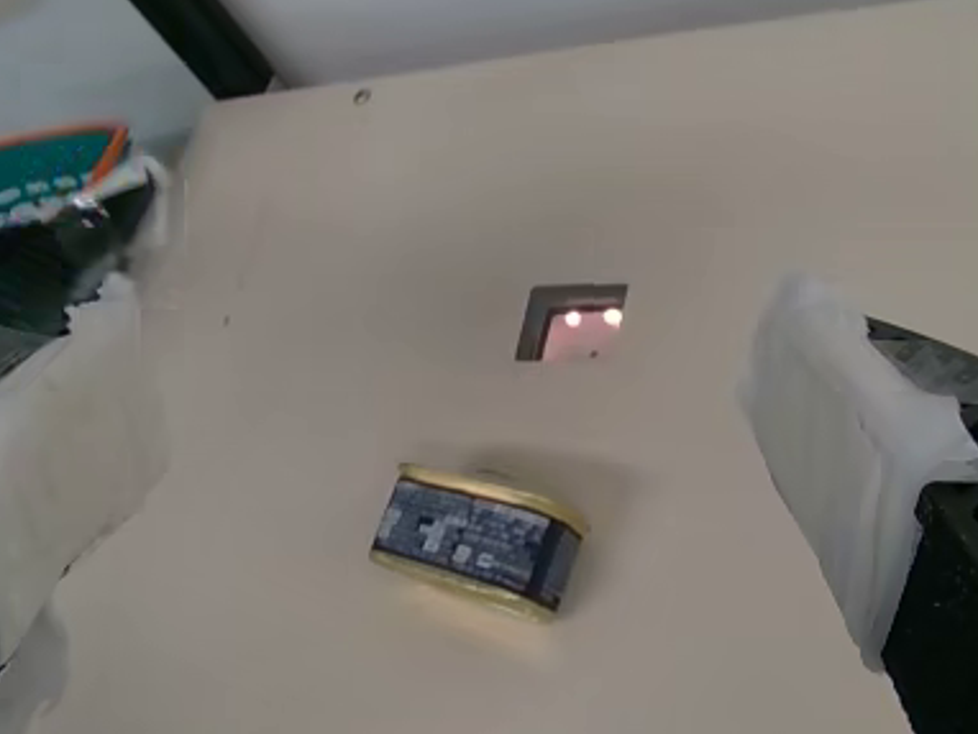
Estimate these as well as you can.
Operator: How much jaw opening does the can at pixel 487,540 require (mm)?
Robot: 56 mm
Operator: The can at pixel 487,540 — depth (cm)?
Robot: 46.7 cm
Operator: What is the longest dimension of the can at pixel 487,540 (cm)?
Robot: 9.6 cm
